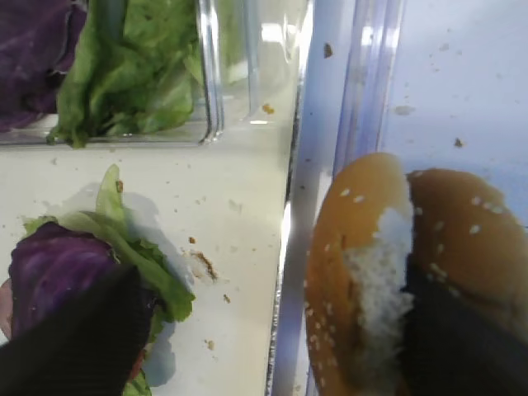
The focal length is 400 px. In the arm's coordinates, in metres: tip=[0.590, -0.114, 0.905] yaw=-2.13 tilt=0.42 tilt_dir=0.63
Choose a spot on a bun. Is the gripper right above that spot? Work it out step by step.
Bun: pixel (356, 305)
Spot straight below the gripper: (329, 219)
Gap right in the picture ≈ 0.028 m
Gap up in the picture ≈ 0.008 m (measured parallel to the ground, though from here the point appears below the landing spot)
Picture right, in the arm's axes = (cos(yaw), sin(yaw)) = (cos(-2.13), sin(-2.13)) = (-0.531, -0.848)
Picture up, in the arm's axes = (-sin(yaw), cos(yaw)) = (0.848, -0.531)
Move = gap right × picture right + gap up × picture up = 0.028 × (-0.531, -0.848) + 0.008 × (0.848, -0.531) = (-0.008, -0.028) m
Target = tip + move = (0.590, -0.114) + (-0.008, -0.028) = (0.582, -0.142) m
Distance to move = √((-0.008)² + (-0.028)²) = 0.029 m
Lined up (within 0.02 m)? 0.029 ≥ 0.02, so no
